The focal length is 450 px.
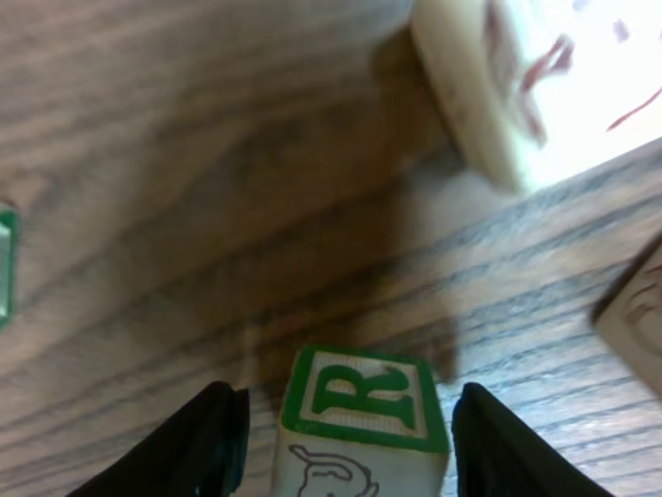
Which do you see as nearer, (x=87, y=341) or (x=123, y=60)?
(x=123, y=60)

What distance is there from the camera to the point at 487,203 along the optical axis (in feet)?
0.30

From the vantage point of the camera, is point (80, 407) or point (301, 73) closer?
point (301, 73)

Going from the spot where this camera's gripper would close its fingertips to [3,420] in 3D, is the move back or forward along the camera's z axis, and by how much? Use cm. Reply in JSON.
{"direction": "forward", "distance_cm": 2.2}

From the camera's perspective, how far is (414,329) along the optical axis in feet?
0.33

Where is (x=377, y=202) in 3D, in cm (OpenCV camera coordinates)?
(0.9, -0.9, 9.2)

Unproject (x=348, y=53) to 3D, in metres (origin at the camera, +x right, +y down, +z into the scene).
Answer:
(0.003, -0.037, 0.084)

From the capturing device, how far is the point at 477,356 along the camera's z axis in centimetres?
10.1

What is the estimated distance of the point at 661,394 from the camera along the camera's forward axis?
7.3 cm

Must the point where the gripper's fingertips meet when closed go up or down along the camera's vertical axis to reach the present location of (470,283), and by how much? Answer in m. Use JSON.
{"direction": "up", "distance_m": 0.027}

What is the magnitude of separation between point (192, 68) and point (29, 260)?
0.06 metres

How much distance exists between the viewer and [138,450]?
0.215 feet

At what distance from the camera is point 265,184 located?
3.65 inches

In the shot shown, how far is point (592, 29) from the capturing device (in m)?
0.05

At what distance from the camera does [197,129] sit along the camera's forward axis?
0.296 ft

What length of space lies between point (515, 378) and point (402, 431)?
3.7cm

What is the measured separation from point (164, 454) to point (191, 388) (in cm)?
4.7

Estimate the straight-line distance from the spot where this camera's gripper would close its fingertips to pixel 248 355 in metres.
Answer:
0.02

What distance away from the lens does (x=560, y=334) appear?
0.320 feet

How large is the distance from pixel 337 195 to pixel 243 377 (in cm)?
5.0

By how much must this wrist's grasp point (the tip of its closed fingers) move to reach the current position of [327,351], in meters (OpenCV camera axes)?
(-0.001, -0.012, 0.003)

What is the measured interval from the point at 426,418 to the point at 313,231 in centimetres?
4.3

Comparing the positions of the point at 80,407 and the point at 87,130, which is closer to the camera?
the point at 87,130

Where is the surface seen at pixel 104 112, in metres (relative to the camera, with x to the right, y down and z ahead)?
(-0.046, -0.027, 0.091)

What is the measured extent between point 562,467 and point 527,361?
1.63 inches
